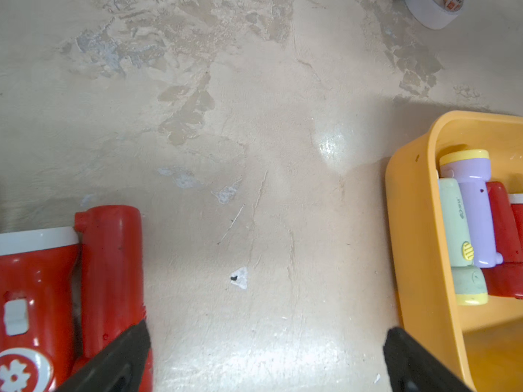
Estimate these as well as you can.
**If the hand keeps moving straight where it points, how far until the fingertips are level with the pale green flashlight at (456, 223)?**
15.3 cm.

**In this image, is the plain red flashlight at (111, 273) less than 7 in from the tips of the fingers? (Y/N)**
Y

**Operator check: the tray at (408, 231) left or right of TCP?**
Pretty sure it's right.

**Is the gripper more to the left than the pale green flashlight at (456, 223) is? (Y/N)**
Y

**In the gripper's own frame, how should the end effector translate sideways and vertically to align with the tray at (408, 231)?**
The in-plane displacement from the gripper axis to the tray at (408, 231) amounts to 13.3 cm to the right and 4.3 cm down.

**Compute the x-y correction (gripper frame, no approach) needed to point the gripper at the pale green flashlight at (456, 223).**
The gripper should go 19.0 cm to the right and 4.5 cm down.

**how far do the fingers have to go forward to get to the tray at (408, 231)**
Something like 13.7 cm.

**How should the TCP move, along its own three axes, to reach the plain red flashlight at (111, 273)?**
The TCP reaches the plain red flashlight at (111, 273) after a tool-frame translation of 10.1 cm to the left, 2.2 cm down and 6.0 cm forward.

